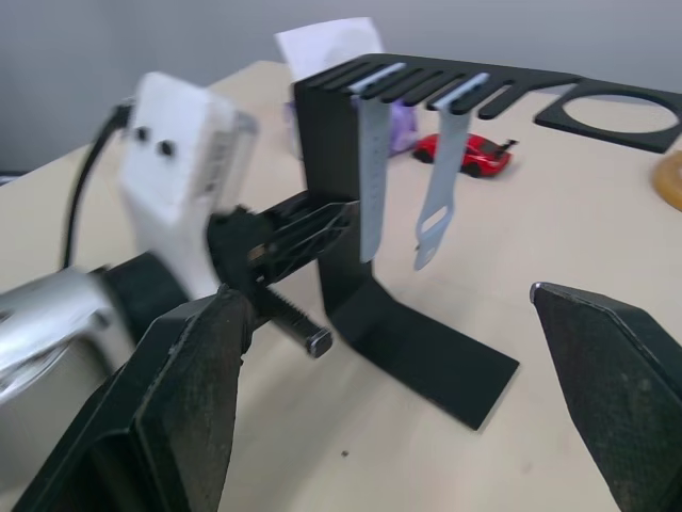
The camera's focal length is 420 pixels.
Query: How much distance separates the camera from point (347,361)? No need to be exact.
Result: 10 inches
Query: Depth reading at point (153,143)? No need to be exact.
Result: 6 inches
Query: What's the range from the camera to point (343,99)? No need to be exact.
Result: 7 inches
Query: Camera-to-point (348,185) range? No need to be exact.
Result: 8 inches
Query: Which of the two, point (209,378) or point (443,370), is further from the camera?
Result: point (443,370)
Query: If I drew a straight line from point (347,361) to point (647,348), how long would it be? No need to be exact.
Result: 8 inches
Query: Estimate the true distance between point (153,143) and point (443,370). No need to be exact.
Result: 8 inches
